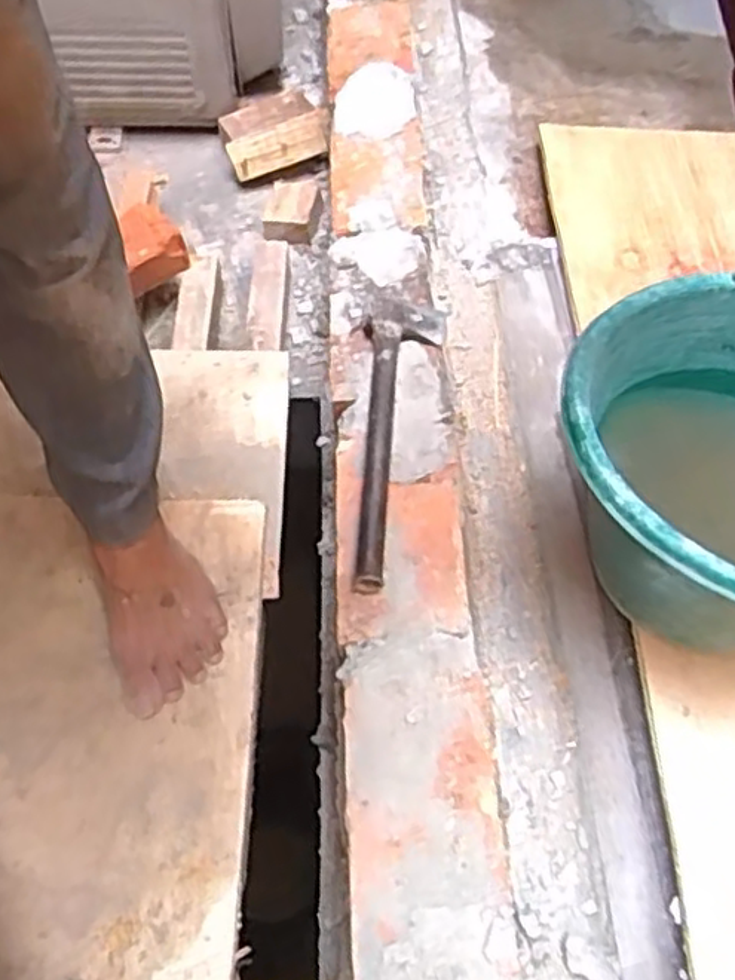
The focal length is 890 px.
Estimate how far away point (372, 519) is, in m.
0.71
